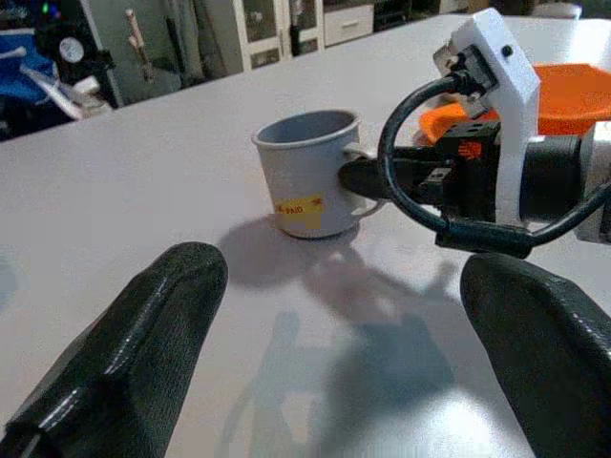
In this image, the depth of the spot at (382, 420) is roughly eighteen centimetres.
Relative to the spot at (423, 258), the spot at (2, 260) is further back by four centimetres.
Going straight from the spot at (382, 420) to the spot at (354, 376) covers three centimetres.
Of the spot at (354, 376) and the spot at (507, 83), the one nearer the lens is the spot at (507, 83).
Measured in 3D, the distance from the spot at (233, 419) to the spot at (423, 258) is sixteen centimetres.
